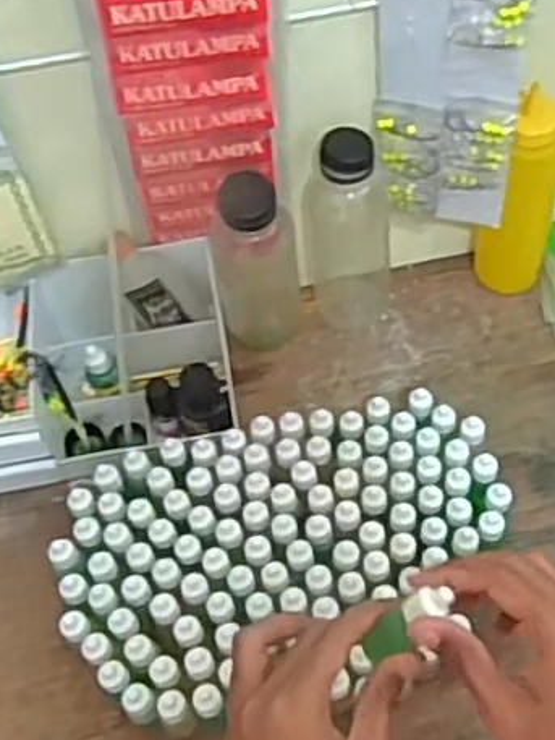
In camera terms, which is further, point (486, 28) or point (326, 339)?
point (326, 339)

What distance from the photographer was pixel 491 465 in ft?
2.31

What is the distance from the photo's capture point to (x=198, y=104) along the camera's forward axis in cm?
63.6

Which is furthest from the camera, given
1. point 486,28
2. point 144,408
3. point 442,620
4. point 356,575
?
point 144,408

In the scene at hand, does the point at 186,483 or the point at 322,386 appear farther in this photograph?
the point at 322,386

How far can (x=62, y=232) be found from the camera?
758 millimetres

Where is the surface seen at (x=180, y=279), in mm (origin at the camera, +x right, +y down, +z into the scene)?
(-76, -72, 769)

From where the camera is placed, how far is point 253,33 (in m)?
0.59

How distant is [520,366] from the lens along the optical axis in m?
0.80

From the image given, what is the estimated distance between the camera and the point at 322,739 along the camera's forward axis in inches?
17.39

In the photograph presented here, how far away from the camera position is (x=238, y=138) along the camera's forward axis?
2.202 feet

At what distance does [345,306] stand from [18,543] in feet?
1.07

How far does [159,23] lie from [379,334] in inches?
13.60

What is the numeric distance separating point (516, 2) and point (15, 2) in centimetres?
30.5

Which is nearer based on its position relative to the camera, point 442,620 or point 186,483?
point 442,620

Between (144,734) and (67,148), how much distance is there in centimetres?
41.2

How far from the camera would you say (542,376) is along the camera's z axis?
2.601ft

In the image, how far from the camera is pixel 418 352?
81.4cm

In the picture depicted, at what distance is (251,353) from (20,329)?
188 millimetres

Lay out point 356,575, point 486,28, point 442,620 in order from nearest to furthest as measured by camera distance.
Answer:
point 442,620, point 486,28, point 356,575

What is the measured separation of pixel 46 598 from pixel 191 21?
42.6 centimetres

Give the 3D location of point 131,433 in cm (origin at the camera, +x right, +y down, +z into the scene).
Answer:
(-11.4, 5.0, 77.4)

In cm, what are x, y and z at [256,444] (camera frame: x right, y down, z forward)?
(-1.5, 5.6, 73.2)
